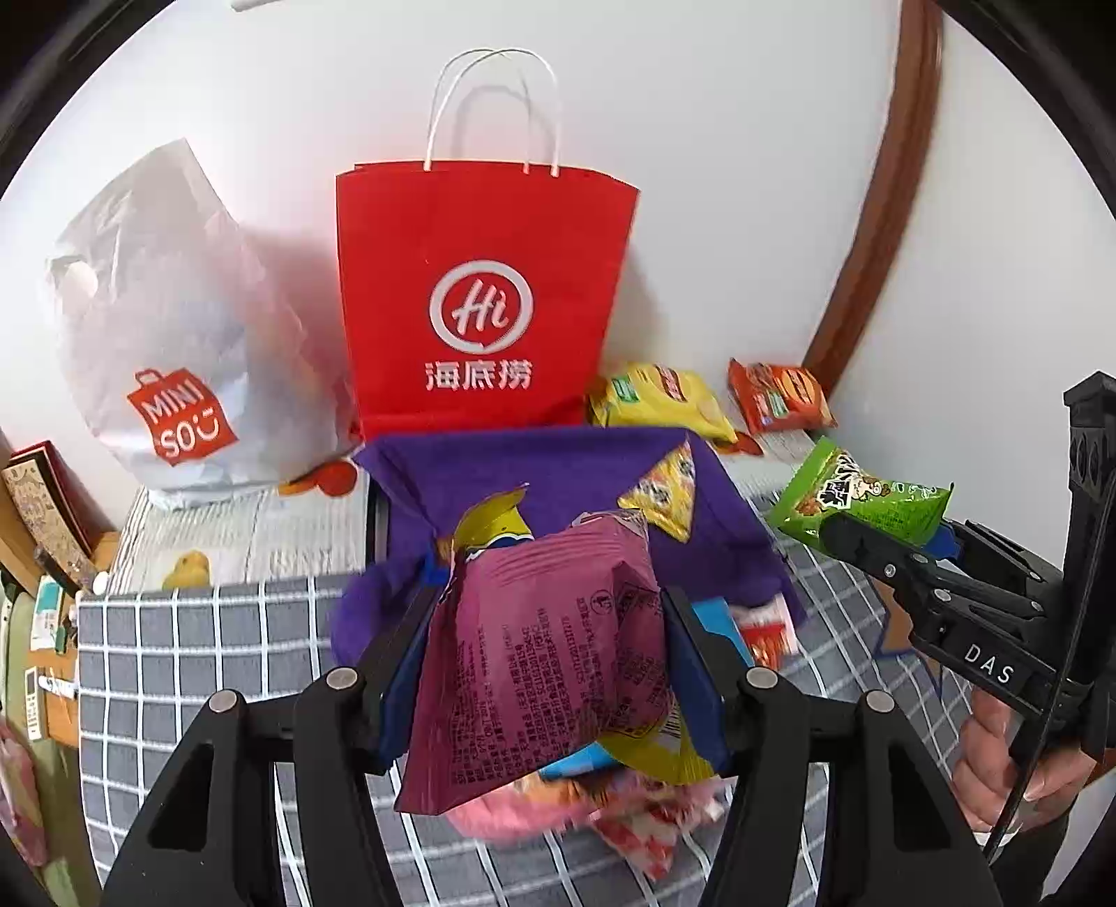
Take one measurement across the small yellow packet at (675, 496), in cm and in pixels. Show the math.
Actual size ≈ 5.7 cm
Opposite edges: (651, 469), (692, 516)
Apparent size = sqrt((692 - 651)^2 + (516 - 469)^2) = 62 px
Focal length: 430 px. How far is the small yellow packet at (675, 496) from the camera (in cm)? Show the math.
Distance = focal length * actual size / apparent size = 430 * 5.7 / 62 = 39.5 cm
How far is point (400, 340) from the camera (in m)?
0.327
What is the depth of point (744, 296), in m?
0.512
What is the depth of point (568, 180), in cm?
25.7
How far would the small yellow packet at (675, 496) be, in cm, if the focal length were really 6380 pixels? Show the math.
Distance = focal length * actual size / apparent size = 6380 * 5.7 / 62 = 586.5 cm
